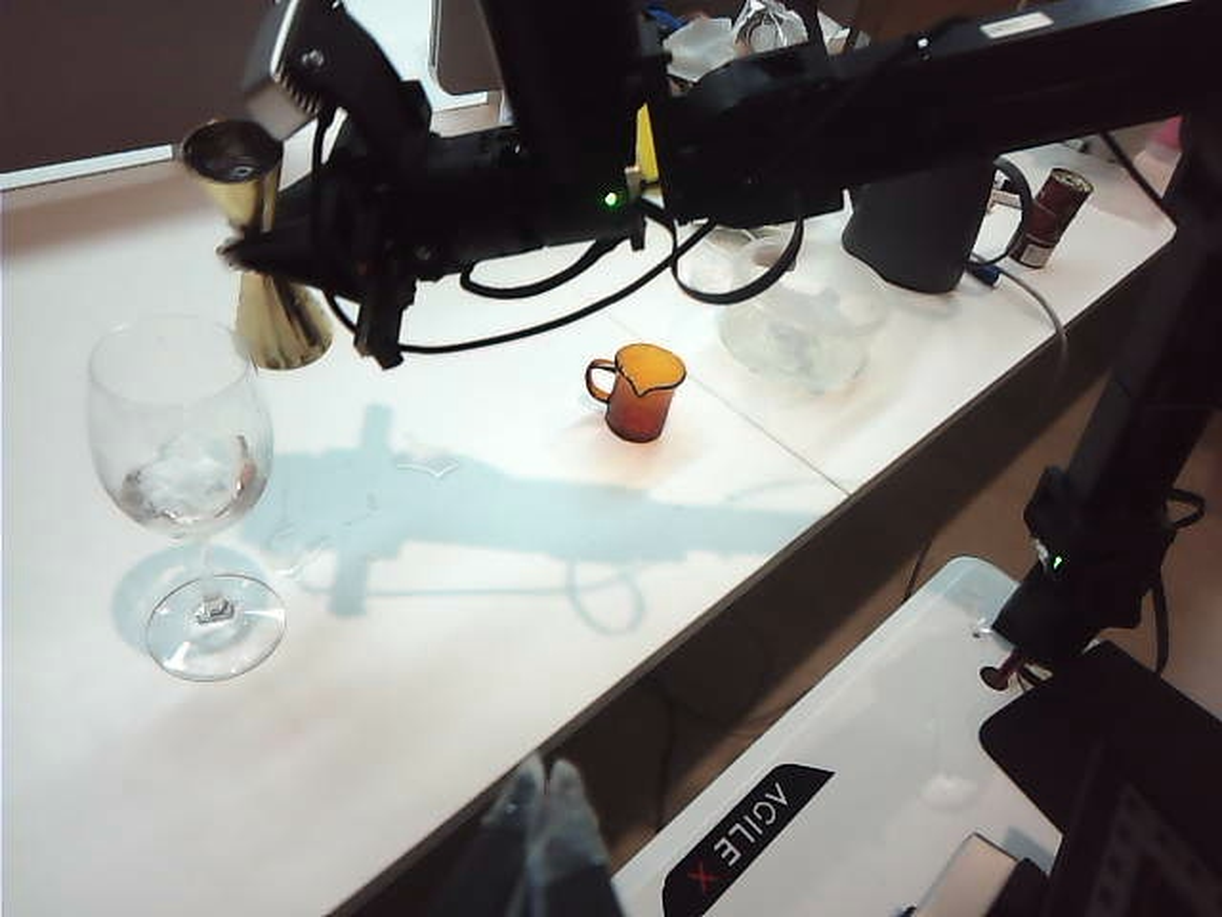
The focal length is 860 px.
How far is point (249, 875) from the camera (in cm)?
42.4
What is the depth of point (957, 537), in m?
1.797
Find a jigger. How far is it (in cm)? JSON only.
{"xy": [235, 157], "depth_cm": 37.8}
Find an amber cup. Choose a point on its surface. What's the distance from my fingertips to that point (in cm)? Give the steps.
Where the fingertips would meet: pixel (542, 808), depth ≈ 9.5 cm
Amber cup: pixel (646, 371), depth ≈ 69.0 cm
Ahead = object depth − fingertip depth = 69.0 − 9.5 = 59.5 cm
Right of the fingertips ≈ 2.5 cm
Down from the fingertips ≈ -10.9 cm
Total distance = √(ahead² + right² + down²) = √(59.5² + 2.5² + (-10.9)²) = 60.5 cm
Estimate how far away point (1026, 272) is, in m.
1.096
